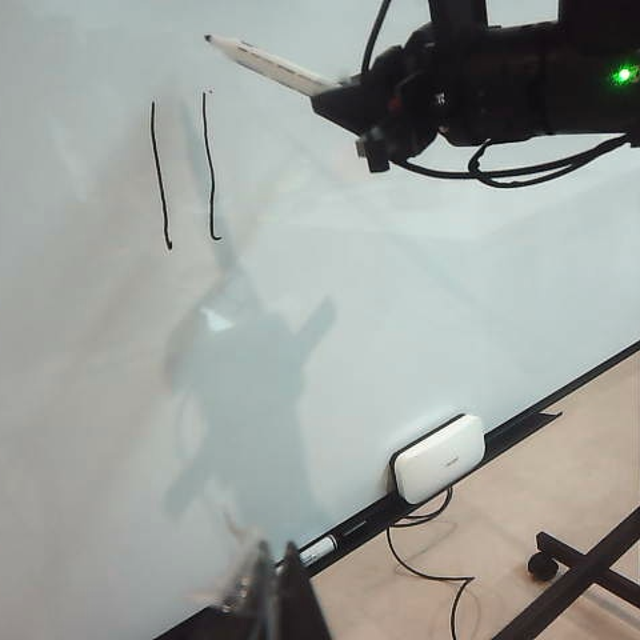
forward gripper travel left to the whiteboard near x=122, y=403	332 mm
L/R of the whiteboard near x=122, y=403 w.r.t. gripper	left
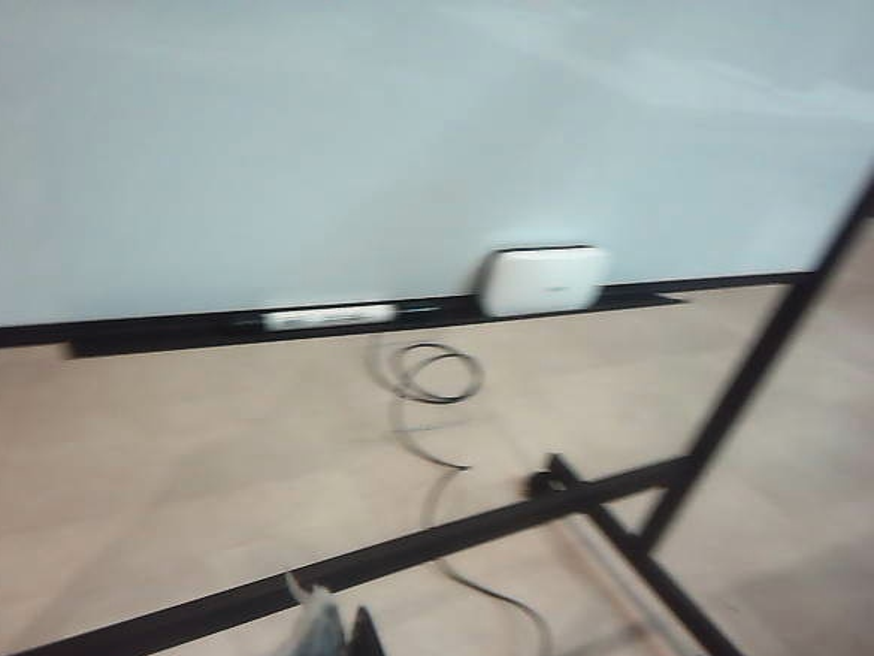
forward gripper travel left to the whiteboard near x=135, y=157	361 mm
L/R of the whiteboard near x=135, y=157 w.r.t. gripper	left
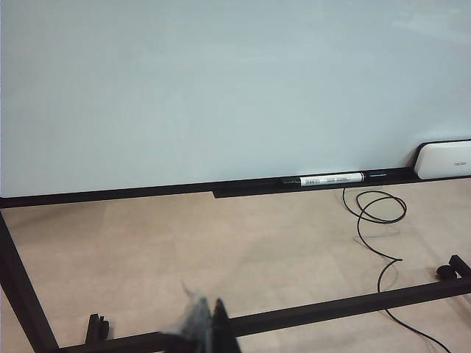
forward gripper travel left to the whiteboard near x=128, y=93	350 mm
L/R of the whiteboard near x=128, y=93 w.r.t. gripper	left
